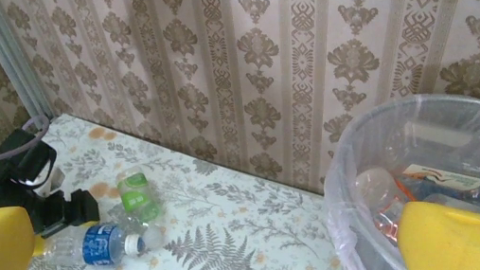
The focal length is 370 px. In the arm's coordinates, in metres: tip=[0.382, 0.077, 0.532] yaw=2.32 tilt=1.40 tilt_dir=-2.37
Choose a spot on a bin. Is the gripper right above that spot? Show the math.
Bin: pixel (420, 177)
Where the gripper would land: below the image
Gap right in the image ≈ 0.206 m
Gap up in the image ≈ 0.224 m
Image right, in the arm's axes = (cos(yaw), sin(yaw)) = (cos(2.32), sin(2.32)) = (-0.681, 0.732)
Image up, in the arm's axes = (-sin(yaw), cos(yaw)) = (-0.732, -0.681)
Move = gap right × image right + gap up × image up = 0.206 × (-0.681, 0.732) + 0.224 × (-0.732, -0.681) = (-0.304, -0.002) m
Goal = tip + move = (0.382, 0.077) + (-0.304, -0.002) = (0.078, 0.075) m
Distance to move = √((-0.304)² + (-0.002)²) = 0.304 m
Lined up (within 0.02 m)? 0.304 ≥ 0.02, so no
